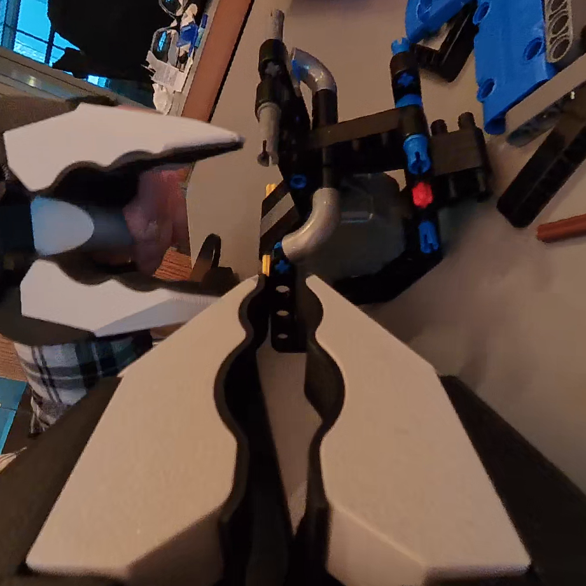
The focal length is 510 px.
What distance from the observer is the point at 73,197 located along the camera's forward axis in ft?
0.69

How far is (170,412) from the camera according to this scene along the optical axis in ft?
0.28

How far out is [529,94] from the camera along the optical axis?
0.478 ft

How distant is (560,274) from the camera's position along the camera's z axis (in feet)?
0.41

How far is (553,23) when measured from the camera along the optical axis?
0.470 ft

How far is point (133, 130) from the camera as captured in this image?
0.594ft

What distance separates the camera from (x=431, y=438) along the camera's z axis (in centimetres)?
8.1

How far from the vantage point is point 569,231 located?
123 millimetres

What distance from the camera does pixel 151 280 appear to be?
0.617 ft
